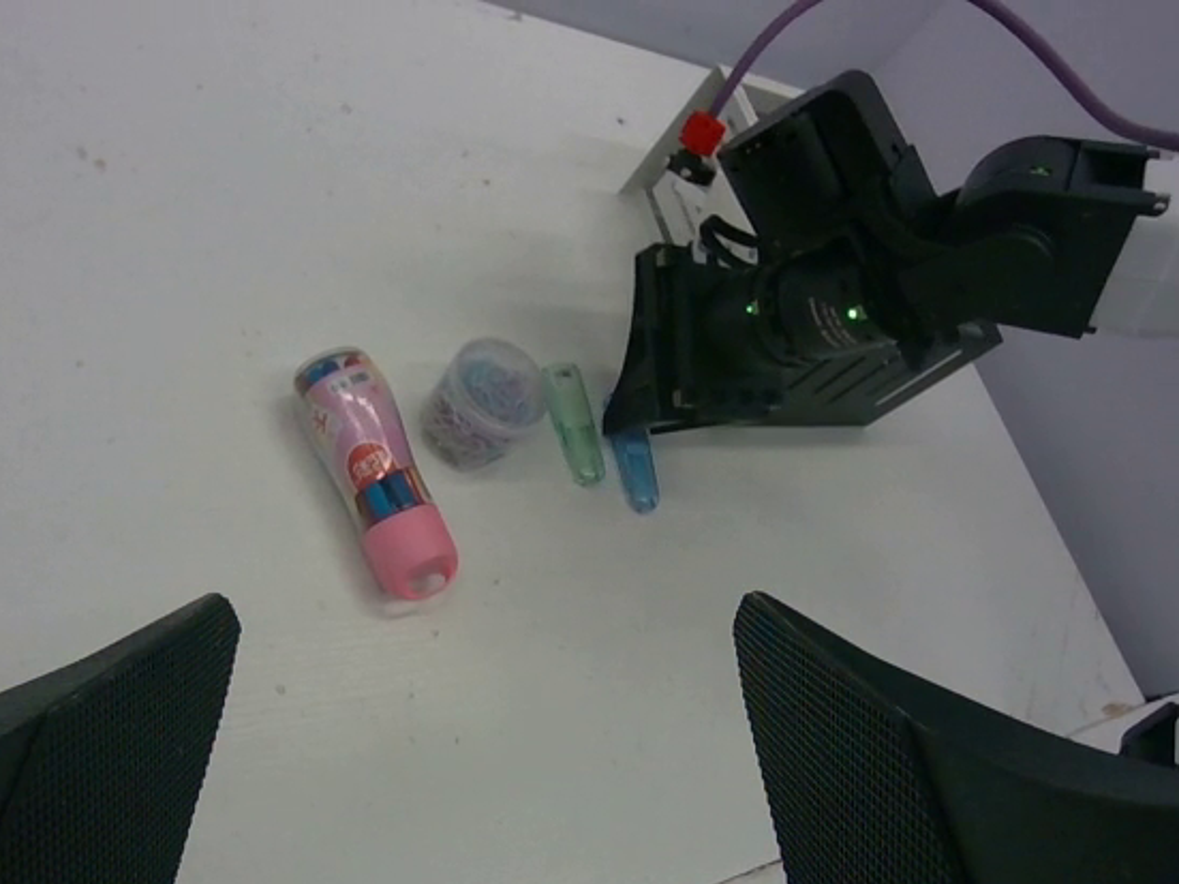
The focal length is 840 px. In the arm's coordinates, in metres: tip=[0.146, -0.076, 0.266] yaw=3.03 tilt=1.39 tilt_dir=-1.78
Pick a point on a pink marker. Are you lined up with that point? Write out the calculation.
Pink marker: pixel (351, 418)
Going straight down, the gripper lands at: (220, 854)
Offset right in the picture ~ 0.023 m
Offset up in the picture ~ 0.203 m
Picture right, in the arm's axes = (cos(yaw), sin(yaw)) = (cos(3.03), sin(3.03)) = (-0.994, 0.111)
Picture up, in the arm's axes = (-sin(yaw), cos(yaw)) = (-0.111, -0.994)
Move = offset right * picture right + offset up * picture up = 0.023 * (-0.994, 0.111) + 0.203 * (-0.111, -0.994) = (-0.045, -0.199) m
New position = tip + move = (0.146, -0.076) + (-0.045, -0.199) = (0.101, -0.275) m
Length of the move = sqrt((-0.045)**2 + (-0.199)**2) = 0.204 m
Lined up (within 0.02 m)? 0.204 >= 0.02, so no
